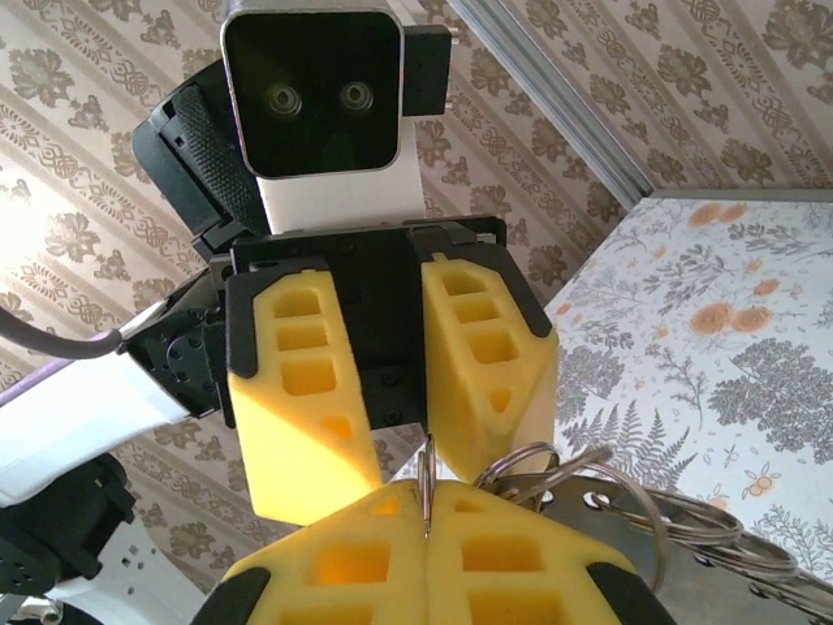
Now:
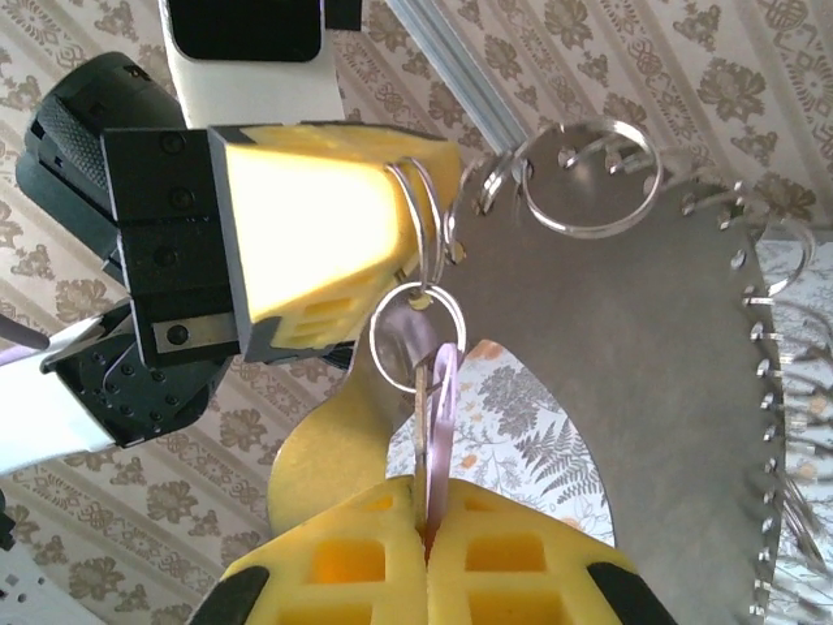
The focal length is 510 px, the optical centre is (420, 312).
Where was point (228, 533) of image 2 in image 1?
hidden
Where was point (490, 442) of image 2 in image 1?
hidden
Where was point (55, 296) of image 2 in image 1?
[132, 295]
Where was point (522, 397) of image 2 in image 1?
[573, 380]
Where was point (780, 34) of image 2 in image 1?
out of view
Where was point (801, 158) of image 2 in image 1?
out of view
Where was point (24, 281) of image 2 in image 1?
[105, 284]
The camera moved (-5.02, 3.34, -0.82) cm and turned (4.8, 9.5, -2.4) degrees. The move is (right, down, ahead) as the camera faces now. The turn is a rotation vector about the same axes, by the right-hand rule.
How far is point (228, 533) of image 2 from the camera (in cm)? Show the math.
In image 1: hidden, so can't triangulate
Depth ≈ 76.3 cm
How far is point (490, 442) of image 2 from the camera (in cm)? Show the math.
In image 1: hidden, so can't triangulate
Depth ≈ 60.8 cm
